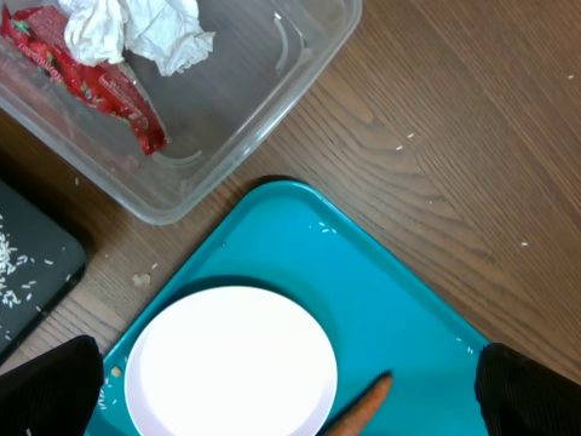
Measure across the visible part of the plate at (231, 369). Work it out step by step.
Physical size ≈ 18.3 cm
Edges: (128, 361), (335, 361)
Size in pixels = 335 - 128 = 207 px
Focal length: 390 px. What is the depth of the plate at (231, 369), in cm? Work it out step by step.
Distance = focal length × physical size / size in pixels = 390 × 18.3 / 207 = 34.5 cm
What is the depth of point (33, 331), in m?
0.33
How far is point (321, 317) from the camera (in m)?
0.37
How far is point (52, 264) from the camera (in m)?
0.33
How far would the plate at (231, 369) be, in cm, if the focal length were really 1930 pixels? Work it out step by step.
Distance = focal length × physical size / size in pixels = 1930 × 18.3 / 207 = 170.6 cm
